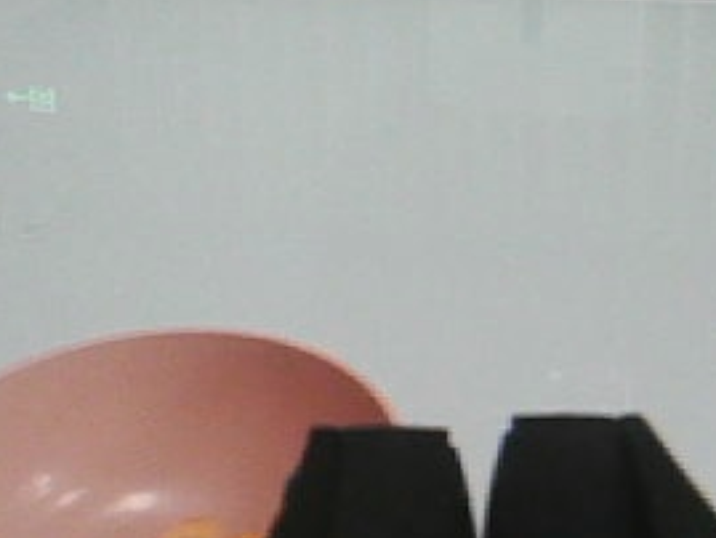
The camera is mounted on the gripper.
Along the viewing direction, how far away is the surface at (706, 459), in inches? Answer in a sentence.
The range from the camera to the surface at (706, 459) is 17.1 in.
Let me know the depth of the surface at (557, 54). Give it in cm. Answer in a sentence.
The distance between the lens and the surface at (557, 54) is 77.9 cm.
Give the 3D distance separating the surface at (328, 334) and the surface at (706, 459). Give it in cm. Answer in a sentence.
The real-world distance between the surface at (328, 334) and the surface at (706, 459) is approximately 15.1 cm.
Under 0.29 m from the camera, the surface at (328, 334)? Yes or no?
no
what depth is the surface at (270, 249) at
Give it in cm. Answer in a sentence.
In this image, the depth of the surface at (270, 249) is roughly 57.1 cm.
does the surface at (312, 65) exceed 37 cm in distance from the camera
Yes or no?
yes
